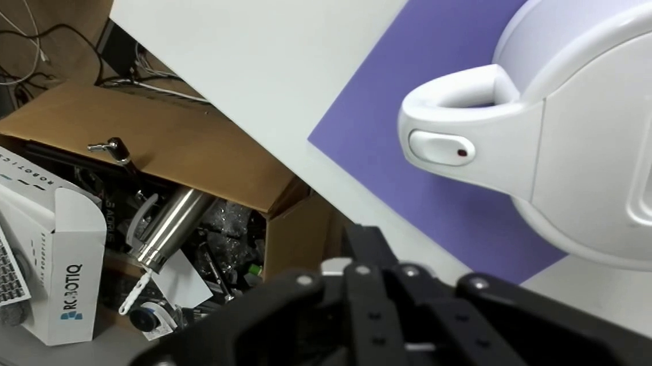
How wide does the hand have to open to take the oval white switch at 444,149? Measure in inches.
The real-world width of the oval white switch at 444,149 is close to 0.6 inches.
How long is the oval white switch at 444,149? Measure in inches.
The object referred to as the oval white switch at 444,149 is roughly 1.4 inches long.
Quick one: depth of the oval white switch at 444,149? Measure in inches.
The distance between the lens and the oval white switch at 444,149 is 8.5 inches.
